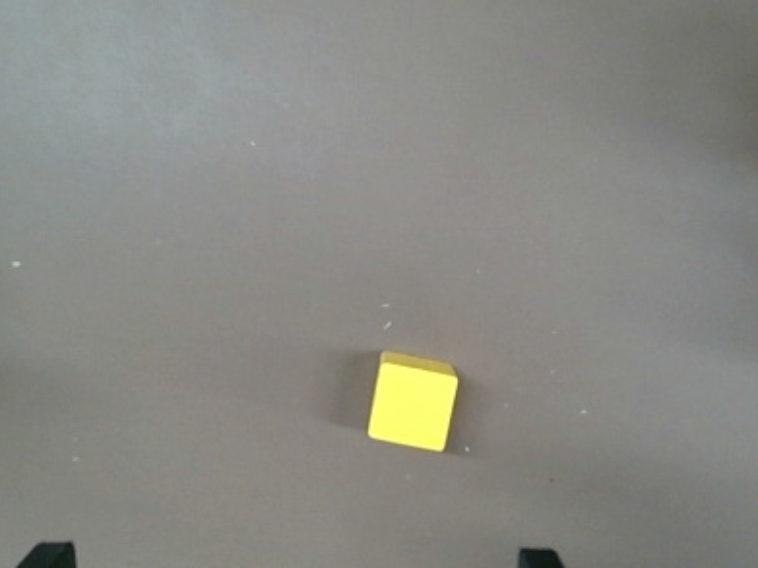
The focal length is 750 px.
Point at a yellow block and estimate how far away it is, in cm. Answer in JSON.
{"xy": [415, 388], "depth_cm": 48.6}
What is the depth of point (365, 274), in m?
0.519
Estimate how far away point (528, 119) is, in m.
0.502
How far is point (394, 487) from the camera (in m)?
0.530
